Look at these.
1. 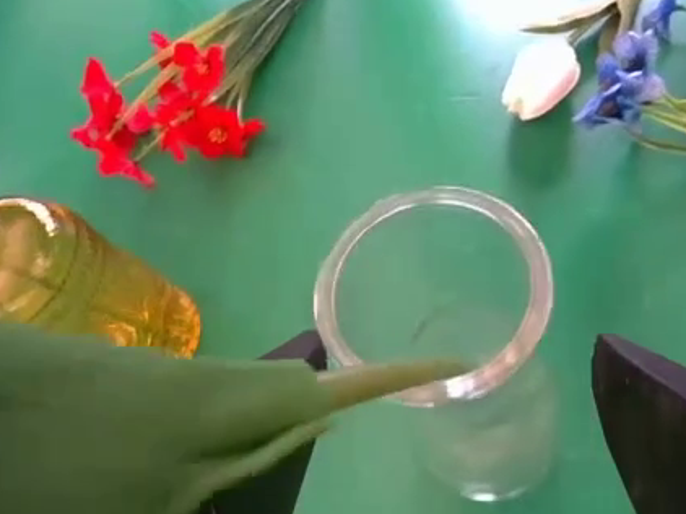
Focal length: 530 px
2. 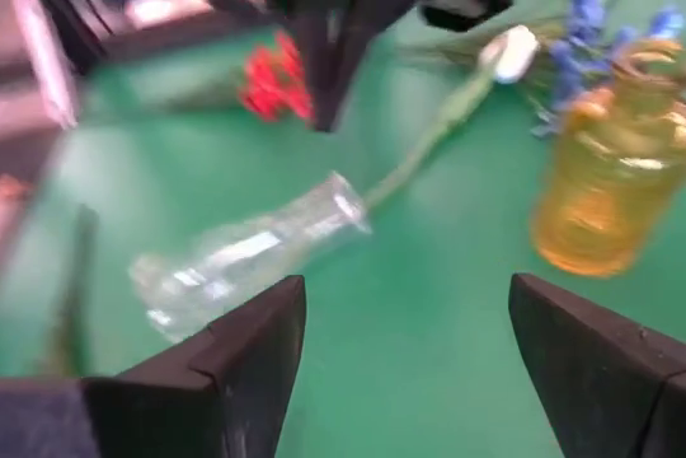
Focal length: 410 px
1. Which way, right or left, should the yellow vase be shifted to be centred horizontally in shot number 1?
Right.
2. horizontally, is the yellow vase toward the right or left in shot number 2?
Right.
